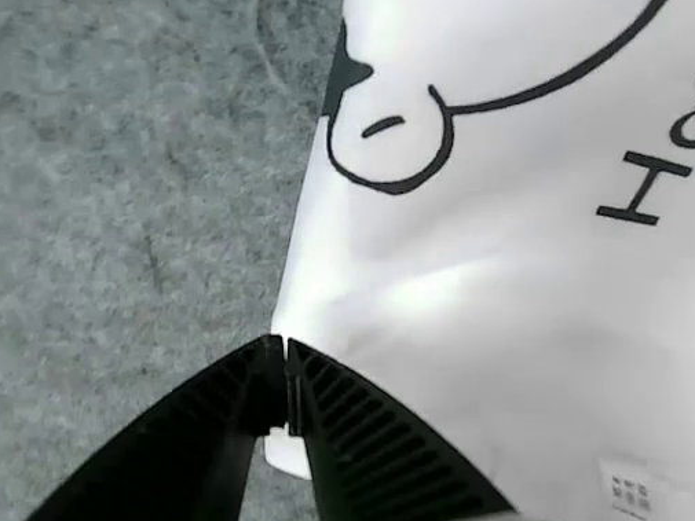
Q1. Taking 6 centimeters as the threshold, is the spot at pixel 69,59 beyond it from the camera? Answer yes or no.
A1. Yes.

